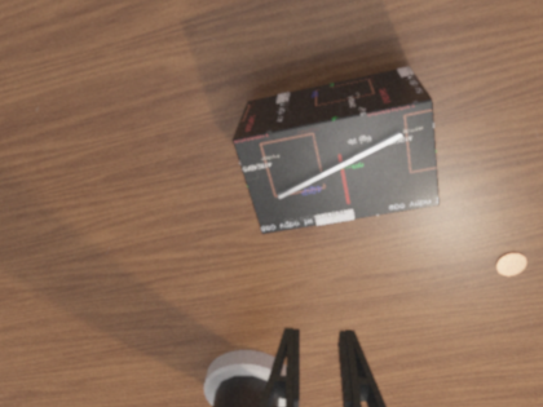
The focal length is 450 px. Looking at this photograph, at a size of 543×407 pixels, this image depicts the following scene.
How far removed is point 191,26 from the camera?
0.969ft

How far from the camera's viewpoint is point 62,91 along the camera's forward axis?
0.33 m

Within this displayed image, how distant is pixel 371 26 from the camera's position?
286 millimetres

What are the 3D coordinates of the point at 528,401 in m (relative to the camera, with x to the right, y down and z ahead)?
(0.267, 0.206, 0.456)

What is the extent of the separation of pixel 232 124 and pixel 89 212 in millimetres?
146

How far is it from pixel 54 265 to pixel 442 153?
13.50 inches

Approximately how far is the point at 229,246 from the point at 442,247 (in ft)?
0.58

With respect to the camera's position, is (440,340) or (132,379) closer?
(440,340)

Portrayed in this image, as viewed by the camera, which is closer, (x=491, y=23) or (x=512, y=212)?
(x=491, y=23)

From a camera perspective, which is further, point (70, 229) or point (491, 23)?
point (70, 229)

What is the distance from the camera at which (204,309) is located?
1.393ft

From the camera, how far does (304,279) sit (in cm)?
39.6

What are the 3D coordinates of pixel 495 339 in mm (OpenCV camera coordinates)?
(211, 128, 415)

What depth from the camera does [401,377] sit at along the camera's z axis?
0.45m

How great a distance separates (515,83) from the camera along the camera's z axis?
0.969 feet

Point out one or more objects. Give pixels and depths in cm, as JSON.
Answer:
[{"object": "coin", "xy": [511, 264], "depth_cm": 36.7}, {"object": "box", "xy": [331, 136], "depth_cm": 25.2}]

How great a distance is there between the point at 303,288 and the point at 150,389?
0.22 meters

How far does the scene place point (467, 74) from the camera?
0.29 meters
